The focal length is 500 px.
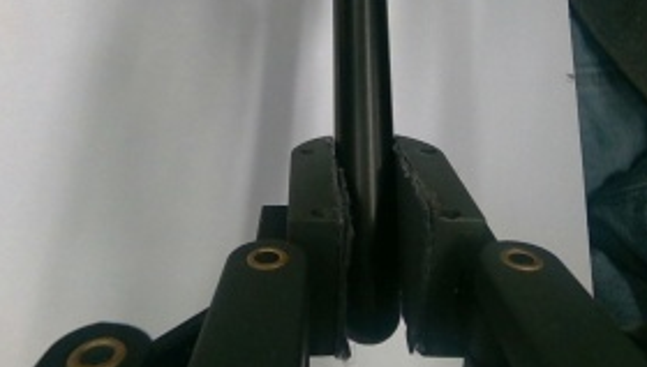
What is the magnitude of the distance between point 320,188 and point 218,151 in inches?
4.42

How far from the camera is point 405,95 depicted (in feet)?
0.627

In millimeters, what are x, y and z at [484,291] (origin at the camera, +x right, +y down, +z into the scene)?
(22, 15, 69)

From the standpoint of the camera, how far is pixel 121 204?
0.188 metres

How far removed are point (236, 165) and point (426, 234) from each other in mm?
121

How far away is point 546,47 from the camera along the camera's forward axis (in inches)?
7.58

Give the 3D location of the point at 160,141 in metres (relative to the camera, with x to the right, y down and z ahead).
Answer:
(-0.063, -0.016, 0.192)

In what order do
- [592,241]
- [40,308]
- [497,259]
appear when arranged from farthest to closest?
1. [592,241]
2. [40,308]
3. [497,259]

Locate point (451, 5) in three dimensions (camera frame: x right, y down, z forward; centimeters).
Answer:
(5.2, -7.2, 19.8)

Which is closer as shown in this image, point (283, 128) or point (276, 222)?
point (276, 222)

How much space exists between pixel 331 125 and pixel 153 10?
0.090 metres

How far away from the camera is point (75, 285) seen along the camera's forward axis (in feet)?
0.600

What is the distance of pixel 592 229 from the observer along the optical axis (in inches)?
11.48

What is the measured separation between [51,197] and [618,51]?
292mm

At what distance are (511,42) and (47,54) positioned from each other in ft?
0.617

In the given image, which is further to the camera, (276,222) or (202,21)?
(202,21)

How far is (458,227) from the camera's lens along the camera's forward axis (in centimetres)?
7.6

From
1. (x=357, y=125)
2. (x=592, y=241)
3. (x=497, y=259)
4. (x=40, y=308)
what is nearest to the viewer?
(x=497, y=259)

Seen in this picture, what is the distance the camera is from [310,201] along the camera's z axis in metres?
0.082

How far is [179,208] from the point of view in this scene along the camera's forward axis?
0.612ft

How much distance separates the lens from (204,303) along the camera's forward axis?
0.180 metres

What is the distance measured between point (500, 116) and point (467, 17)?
43 mm

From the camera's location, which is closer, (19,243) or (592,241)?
(19,243)
